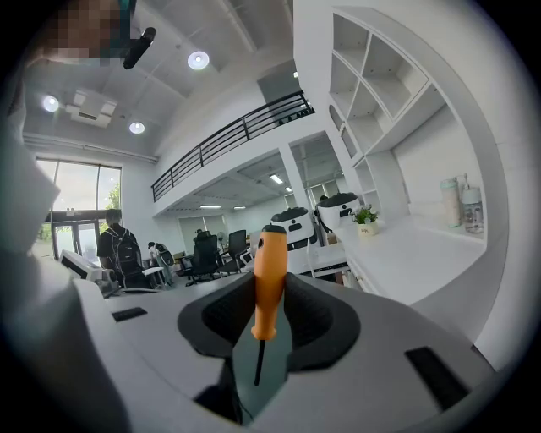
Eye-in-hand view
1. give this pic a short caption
gripper holding a tool in a bright office
2. What's the z-distance of the orange-handled screwdriver seen at column 269, row 281 from the camera (m)? Round it. Digits only.
0.1
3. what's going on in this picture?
a black gripper is holding an orange-handled screwdriver over a table in a bright, high-ceilinged office with white shelves, desk chairs and a few people in the background.
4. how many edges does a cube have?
12 edges
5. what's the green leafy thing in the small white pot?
it's a small potted plant.
